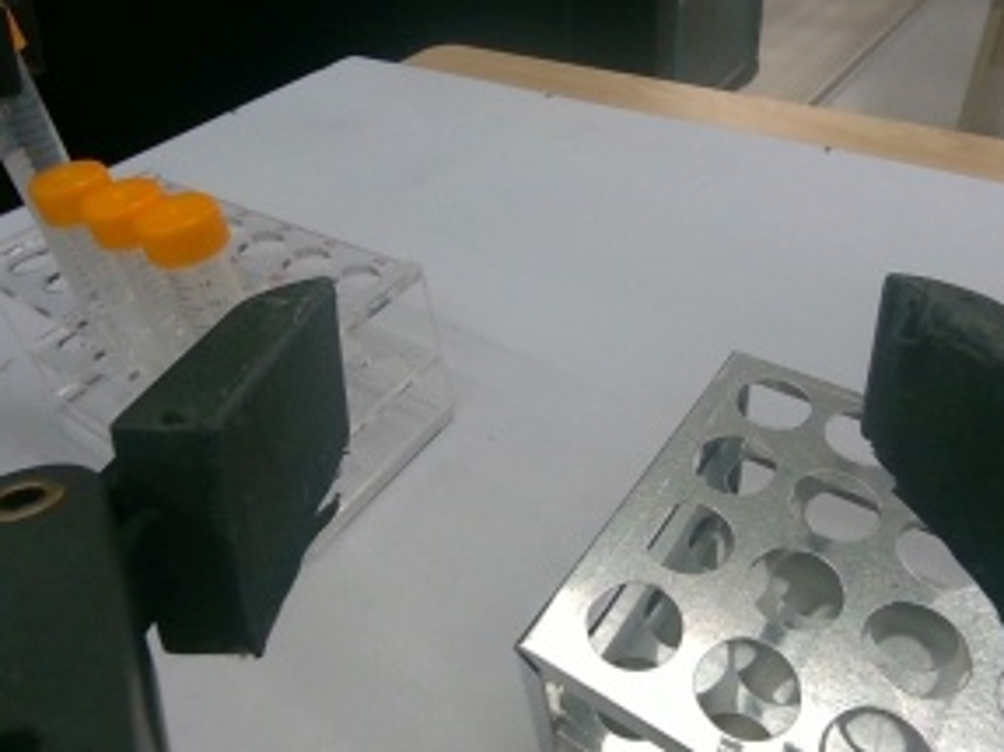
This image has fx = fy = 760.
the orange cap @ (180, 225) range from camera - 19cm
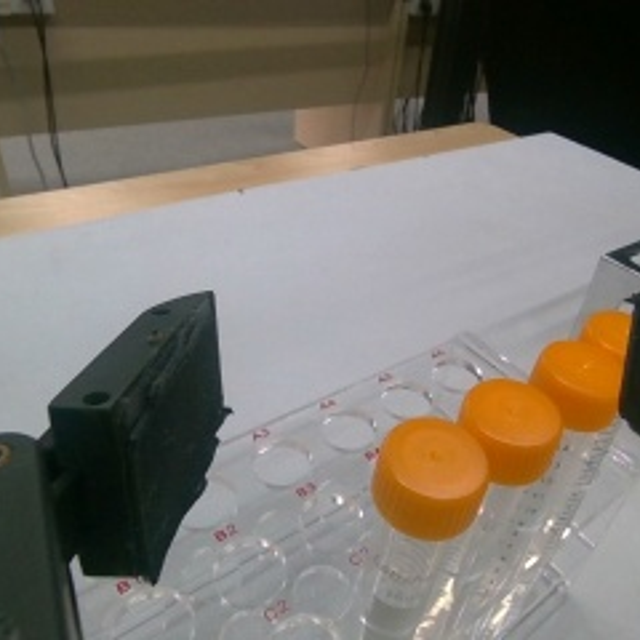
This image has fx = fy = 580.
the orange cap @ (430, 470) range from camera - 10cm
